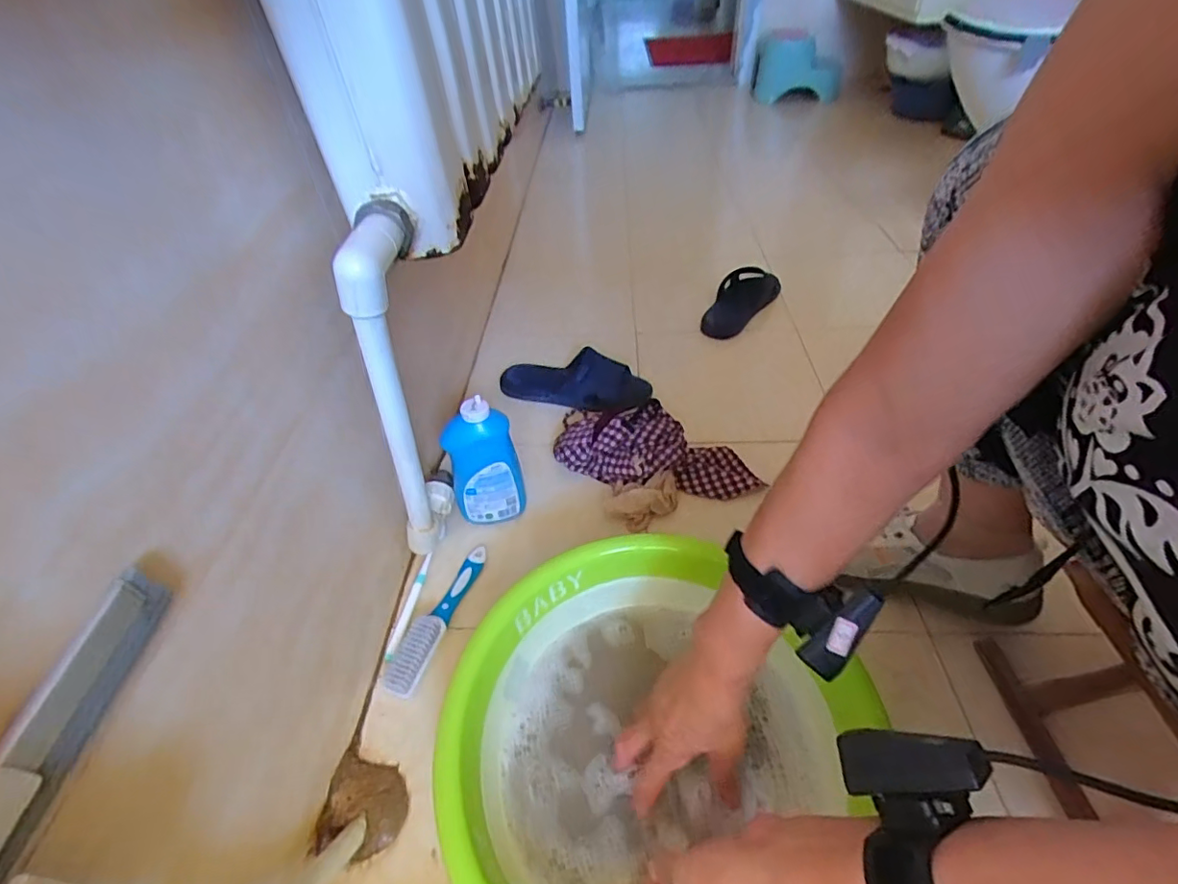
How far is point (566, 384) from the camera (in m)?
0.84
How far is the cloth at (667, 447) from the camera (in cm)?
75.7
